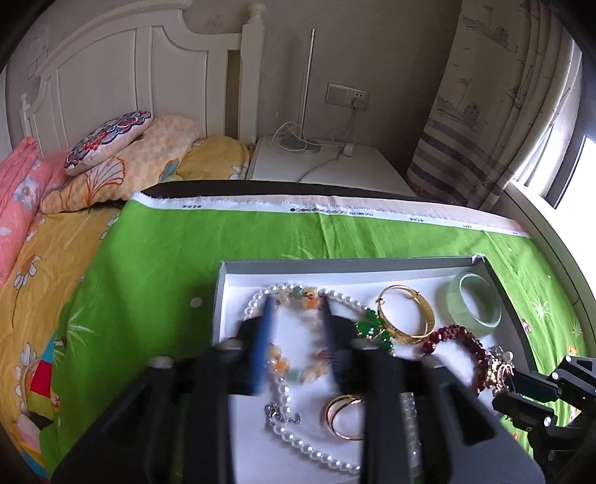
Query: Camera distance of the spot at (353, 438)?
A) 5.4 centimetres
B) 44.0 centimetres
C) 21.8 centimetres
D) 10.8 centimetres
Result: D) 10.8 centimetres
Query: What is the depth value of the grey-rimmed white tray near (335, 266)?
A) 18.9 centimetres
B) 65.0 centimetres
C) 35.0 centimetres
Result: A) 18.9 centimetres
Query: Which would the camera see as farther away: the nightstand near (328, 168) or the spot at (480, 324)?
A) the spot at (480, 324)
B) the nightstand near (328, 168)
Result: B) the nightstand near (328, 168)
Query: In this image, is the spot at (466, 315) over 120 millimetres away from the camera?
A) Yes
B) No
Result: A) Yes
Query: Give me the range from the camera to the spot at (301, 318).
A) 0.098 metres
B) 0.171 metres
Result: B) 0.171 metres
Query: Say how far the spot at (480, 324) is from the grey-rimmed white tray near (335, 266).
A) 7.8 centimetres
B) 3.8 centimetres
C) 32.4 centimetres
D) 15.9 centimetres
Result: D) 15.9 centimetres
